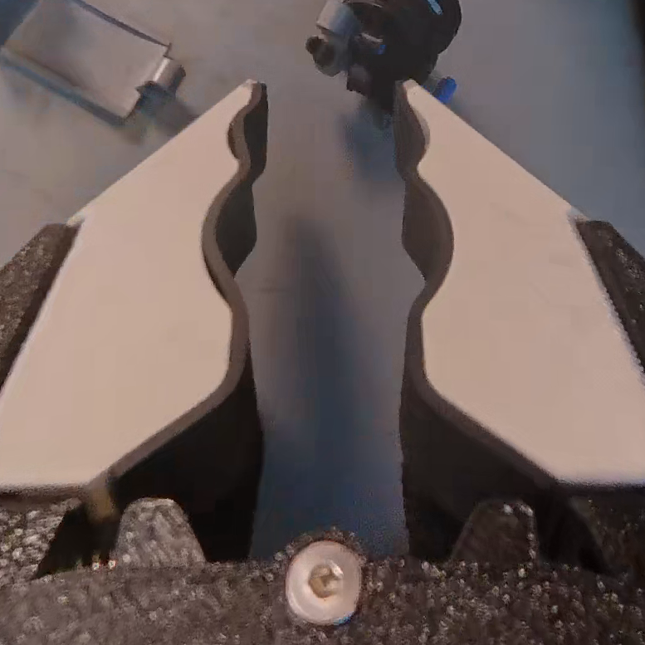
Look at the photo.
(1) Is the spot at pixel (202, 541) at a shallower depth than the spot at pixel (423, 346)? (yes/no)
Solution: No
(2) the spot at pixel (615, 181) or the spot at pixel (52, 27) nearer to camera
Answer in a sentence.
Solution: That's the spot at pixel (52, 27).
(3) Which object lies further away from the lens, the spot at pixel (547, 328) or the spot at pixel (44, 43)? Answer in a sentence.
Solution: That would be the spot at pixel (44, 43).
